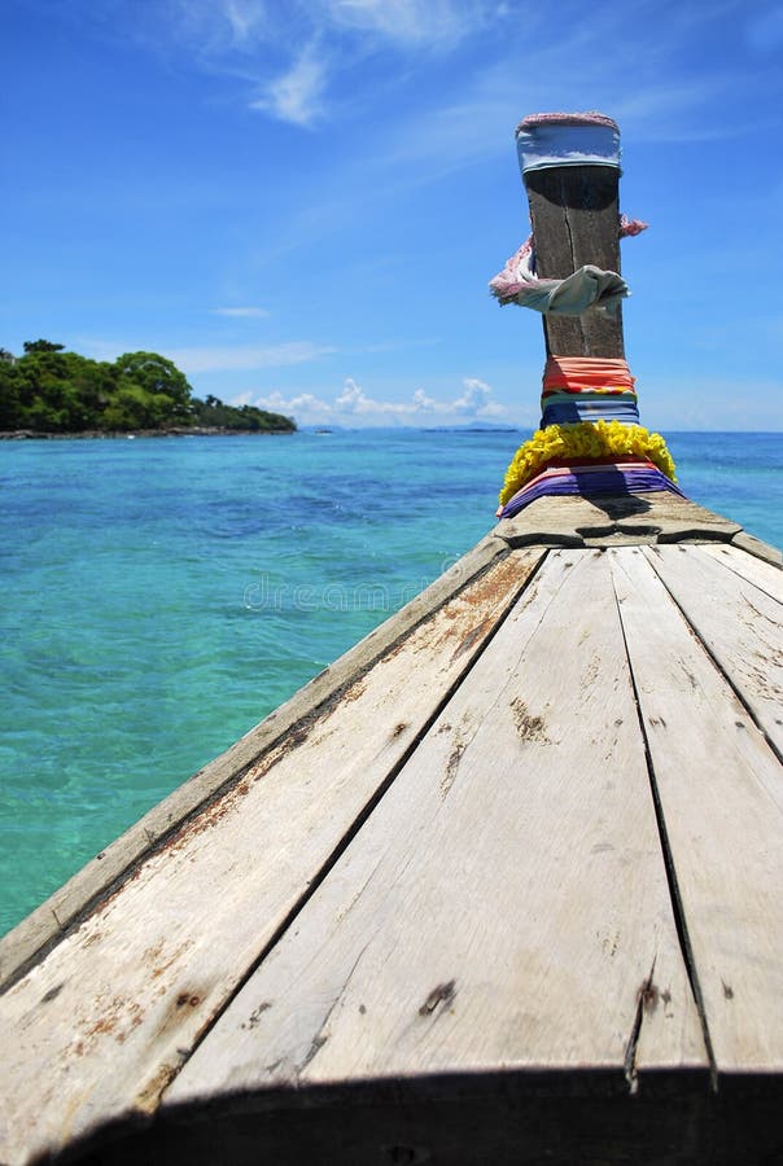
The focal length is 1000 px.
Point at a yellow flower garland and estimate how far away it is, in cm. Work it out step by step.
Pixel: (584, 447)
Endpoints: (512, 460), (663, 438)
Apparent size = sqrt((663 - 512)**2 + (460 - 438)**2) = 153 px
Physical size ~ 28.2 cm
Depth = focal length * physical size / apparent size = 1000 * 28.2 / 153 = 184.3 cm
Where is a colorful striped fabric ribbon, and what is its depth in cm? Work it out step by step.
Pixel: (590, 482)
Endpoints: (498, 509), (669, 478)
Apparent size = sqrt((669 - 498)**2 + (509 - 478)**2) = 174 px
Physical size ~ 31.8 cm
Depth = focal length * physical size / apparent size = 1000 * 31.8 / 174 = 182.8 cm
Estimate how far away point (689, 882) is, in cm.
82.9
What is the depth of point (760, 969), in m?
0.771
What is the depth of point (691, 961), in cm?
77.4
